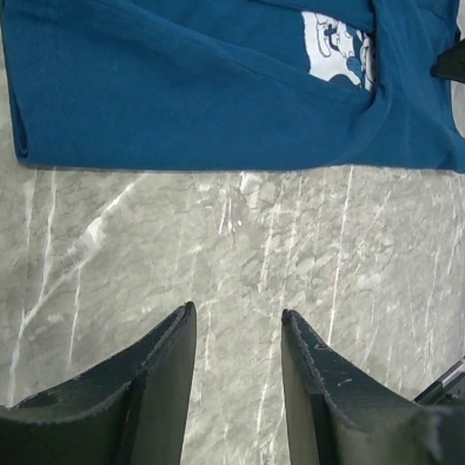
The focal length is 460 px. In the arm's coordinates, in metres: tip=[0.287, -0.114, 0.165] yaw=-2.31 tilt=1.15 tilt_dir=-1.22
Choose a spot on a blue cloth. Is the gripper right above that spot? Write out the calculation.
Blue cloth: at (135, 72)
Where the gripper would land: (48, 303)
Gap right in the picture ≈ 0.042 m
Gap up in the picture ≈ 0.144 m
Picture right, in the arm's axes = (cos(yaw), sin(yaw)) = (cos(-2.31), sin(-2.31)) = (-0.674, -0.739)
Picture up, in the arm's axes = (-sin(yaw), cos(yaw)) = (0.739, -0.674)
Move = gap right × picture right + gap up × picture up = 0.042 × (-0.674, -0.739) + 0.144 × (0.739, -0.674) = (0.078, -0.128) m
Goal = tip + move = (0.287, -0.114) + (0.078, -0.128) = (0.365, -0.242) m
Length of the move = √(0.078² + (-0.128)²) = 0.150 m
Lined up (within 0.02 m)? 0.150 ≥ 0.02, so no
